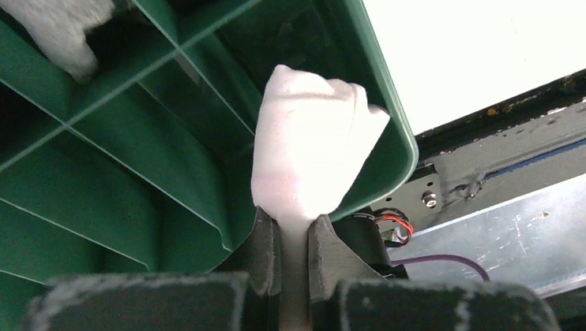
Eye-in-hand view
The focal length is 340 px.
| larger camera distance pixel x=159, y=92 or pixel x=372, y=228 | pixel x=372, y=228 |
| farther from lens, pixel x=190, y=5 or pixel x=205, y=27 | pixel x=190, y=5 |
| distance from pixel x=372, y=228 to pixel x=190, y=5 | 23.2 cm |
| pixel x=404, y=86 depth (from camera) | 24.4 cm |
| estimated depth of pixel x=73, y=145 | 21.0 cm |
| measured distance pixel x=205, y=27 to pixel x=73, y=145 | 13.5 cm |
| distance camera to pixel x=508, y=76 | 25.4 cm |
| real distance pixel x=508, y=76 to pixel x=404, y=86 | 8.5 cm |
